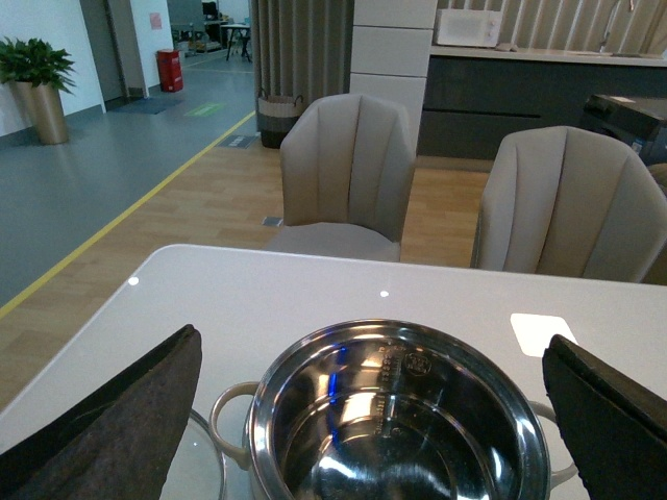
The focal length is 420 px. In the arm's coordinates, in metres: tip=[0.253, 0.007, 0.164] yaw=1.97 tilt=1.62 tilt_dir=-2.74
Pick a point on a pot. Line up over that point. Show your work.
Pot: at (396, 417)
Where the gripper would land: below the picture
Gap right in the picture: about 0.068 m
Gap up in the picture: about 0.228 m
Picture right, in the arm's axes = (cos(yaw), sin(yaw)) = (cos(1.97), sin(1.97)) = (-0.389, 0.921)
Picture up, in the arm's axes = (-sin(yaw), cos(yaw)) = (-0.921, -0.389)
Move = gap right * picture right + gap up * picture up = 0.068 * (-0.389, 0.921) + 0.228 * (-0.921, -0.389) = (-0.236, -0.026) m
Goal = tip + move = (0.253, 0.007) + (-0.236, -0.026) = (0.017, -0.019) m
Distance to move = sqrt((-0.236)^2 + (-0.026)^2) = 0.237 m
Lined up before the move (within 0.02 m)? 0.237 >= 0.02, so no
